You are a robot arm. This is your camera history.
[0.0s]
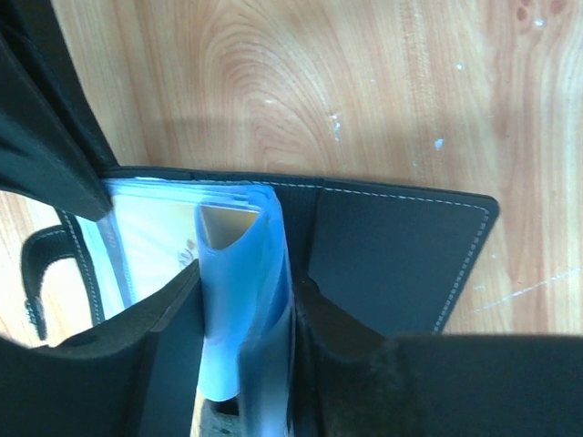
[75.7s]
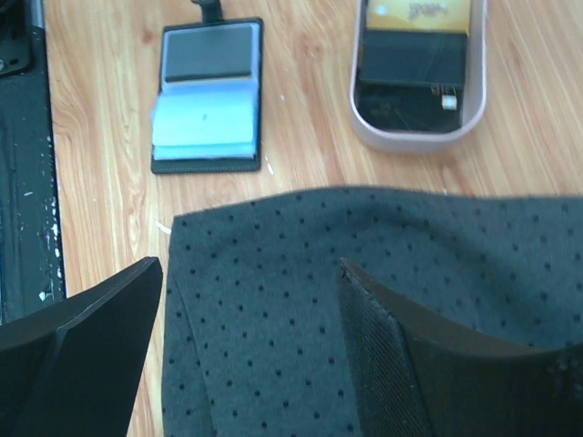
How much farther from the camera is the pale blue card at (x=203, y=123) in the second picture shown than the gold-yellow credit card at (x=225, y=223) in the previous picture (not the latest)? 22.8 cm.
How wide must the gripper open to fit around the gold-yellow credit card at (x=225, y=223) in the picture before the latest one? 1.6 cm.
